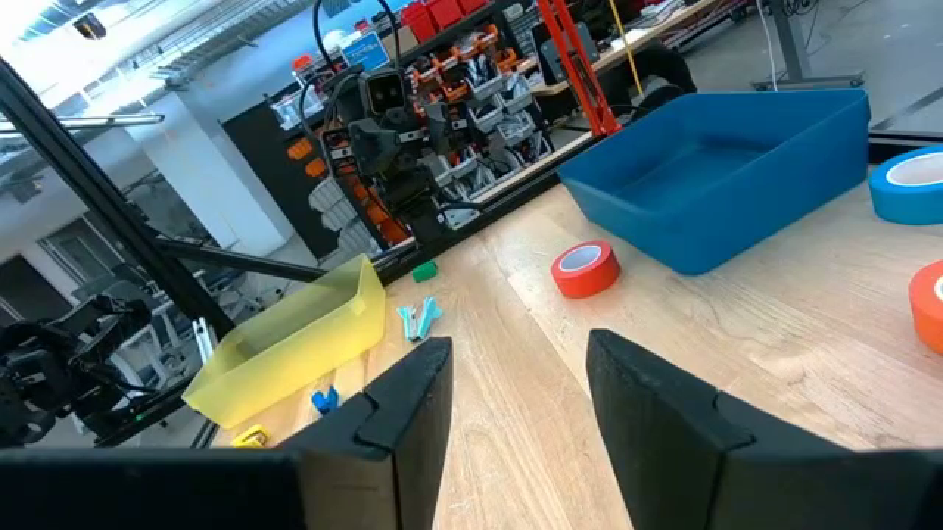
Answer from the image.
Which vertical edge of the picture, right or left, is furthest from the blue tape roll at <908, 175>?
Options: right | left
Answer:
left
Were the blue tape roll at <908, 175> and the orange tape roll at <584, 271> swapped, would the camera then see the blue tape roll at <908, 175> to the left or right of the orange tape roll at <584, 271>?
Options: right | left
Answer:
left
